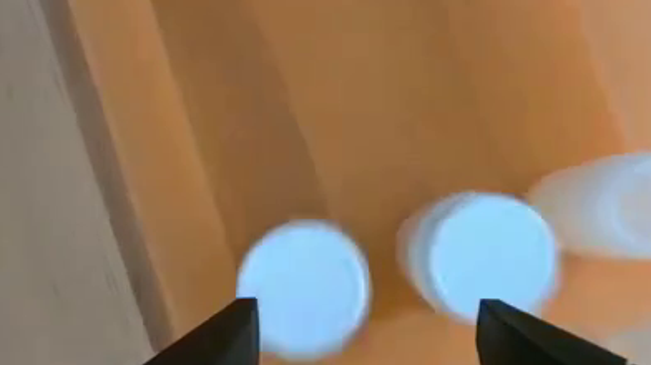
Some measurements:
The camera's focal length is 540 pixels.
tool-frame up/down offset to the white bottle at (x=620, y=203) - up 1 centimeter
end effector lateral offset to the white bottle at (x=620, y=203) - right 7 centimeters
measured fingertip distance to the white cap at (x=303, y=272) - 4 centimeters
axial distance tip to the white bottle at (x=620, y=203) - 5 centimeters
